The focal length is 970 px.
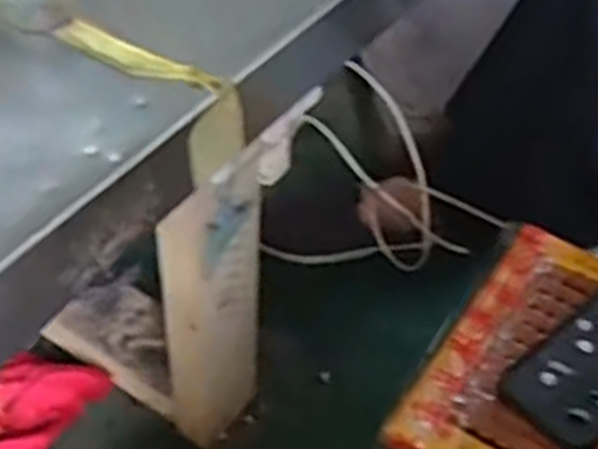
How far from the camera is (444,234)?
123.7 centimetres

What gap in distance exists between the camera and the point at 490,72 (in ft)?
3.779

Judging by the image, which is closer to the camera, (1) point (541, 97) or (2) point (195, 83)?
(2) point (195, 83)

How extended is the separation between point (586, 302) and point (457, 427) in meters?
0.163

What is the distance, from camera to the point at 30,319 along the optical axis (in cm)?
47.3

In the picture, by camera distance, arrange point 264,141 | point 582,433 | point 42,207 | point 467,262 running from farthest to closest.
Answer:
point 467,262 → point 264,141 → point 582,433 → point 42,207

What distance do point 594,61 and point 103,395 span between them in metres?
0.689

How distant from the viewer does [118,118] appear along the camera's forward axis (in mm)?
520

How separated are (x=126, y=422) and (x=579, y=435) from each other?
0.648m

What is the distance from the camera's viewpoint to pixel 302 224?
4.559 feet

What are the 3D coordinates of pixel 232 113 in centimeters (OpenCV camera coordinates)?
(-3.8, -6.3, 54.8)

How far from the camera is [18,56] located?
562 mm

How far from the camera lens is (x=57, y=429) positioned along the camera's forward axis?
3.832 feet

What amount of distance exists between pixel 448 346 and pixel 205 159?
0.288 m

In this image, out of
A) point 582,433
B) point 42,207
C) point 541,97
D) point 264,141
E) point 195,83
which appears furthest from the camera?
point 541,97

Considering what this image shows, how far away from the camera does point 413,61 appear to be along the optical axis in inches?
62.38

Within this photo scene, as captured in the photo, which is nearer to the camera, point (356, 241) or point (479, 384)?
point (479, 384)

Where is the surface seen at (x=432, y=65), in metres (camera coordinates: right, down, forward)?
(0.220, -0.262, 1.588)

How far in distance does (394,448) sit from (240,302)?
377 mm

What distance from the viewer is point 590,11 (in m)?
0.977

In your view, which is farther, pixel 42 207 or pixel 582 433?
pixel 582 433

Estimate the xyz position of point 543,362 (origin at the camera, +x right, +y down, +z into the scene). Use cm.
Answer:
(17.9, 10.1, 70.7)

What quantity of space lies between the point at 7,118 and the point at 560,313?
17.79 inches
